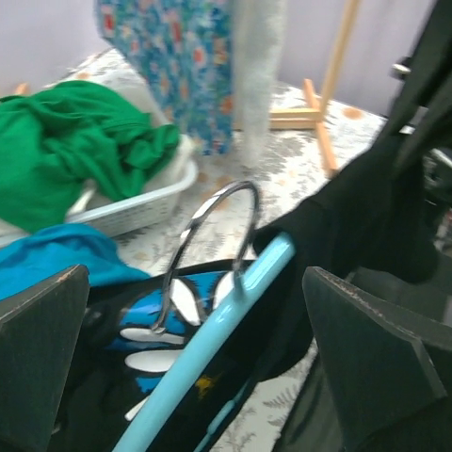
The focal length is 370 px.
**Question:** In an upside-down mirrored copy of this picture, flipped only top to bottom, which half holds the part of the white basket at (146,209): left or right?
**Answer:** Left.

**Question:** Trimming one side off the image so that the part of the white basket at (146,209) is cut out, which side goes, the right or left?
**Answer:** Left.

